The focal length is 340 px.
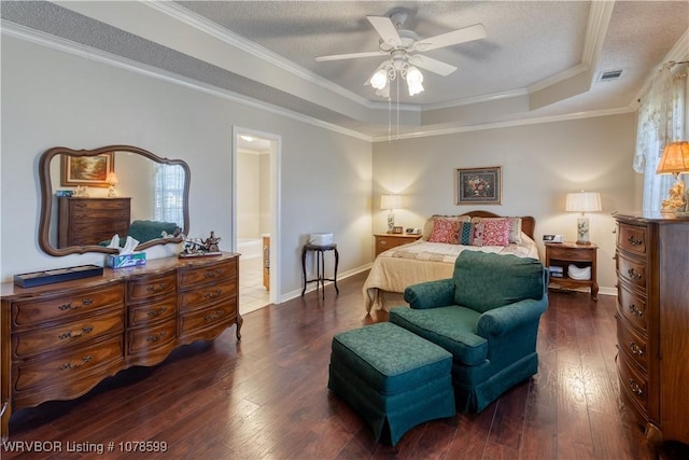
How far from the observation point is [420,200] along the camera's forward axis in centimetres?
629

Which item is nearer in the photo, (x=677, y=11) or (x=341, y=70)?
(x=677, y=11)

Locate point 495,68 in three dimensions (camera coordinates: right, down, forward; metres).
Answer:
(1.78, -1.90, 4.00)

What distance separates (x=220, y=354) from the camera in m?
3.08

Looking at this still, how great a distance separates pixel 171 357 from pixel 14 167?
1866 mm

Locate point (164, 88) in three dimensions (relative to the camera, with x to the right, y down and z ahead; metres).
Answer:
(-1.73, -1.35, 3.27)

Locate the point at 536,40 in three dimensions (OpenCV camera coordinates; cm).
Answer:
(185, -182, 328)

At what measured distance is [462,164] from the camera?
586 cm

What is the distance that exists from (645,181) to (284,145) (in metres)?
4.24

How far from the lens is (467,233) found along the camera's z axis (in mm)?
5078

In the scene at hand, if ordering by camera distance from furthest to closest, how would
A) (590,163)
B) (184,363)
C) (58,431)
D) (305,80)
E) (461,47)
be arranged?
(590,163), (305,80), (461,47), (184,363), (58,431)

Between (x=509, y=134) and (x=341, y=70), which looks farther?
(x=509, y=134)

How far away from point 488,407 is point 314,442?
3.84ft

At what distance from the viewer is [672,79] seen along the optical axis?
9.04ft

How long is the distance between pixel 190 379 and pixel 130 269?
98 cm

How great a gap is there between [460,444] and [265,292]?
3.78 meters

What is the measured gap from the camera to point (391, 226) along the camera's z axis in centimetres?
644

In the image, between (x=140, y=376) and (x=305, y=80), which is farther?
(x=305, y=80)

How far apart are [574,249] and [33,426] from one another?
5.72m

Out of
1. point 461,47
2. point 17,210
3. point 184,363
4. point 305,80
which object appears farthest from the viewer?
point 305,80

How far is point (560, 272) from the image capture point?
491cm

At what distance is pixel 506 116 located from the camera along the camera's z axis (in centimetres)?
516

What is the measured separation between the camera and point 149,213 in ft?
10.3
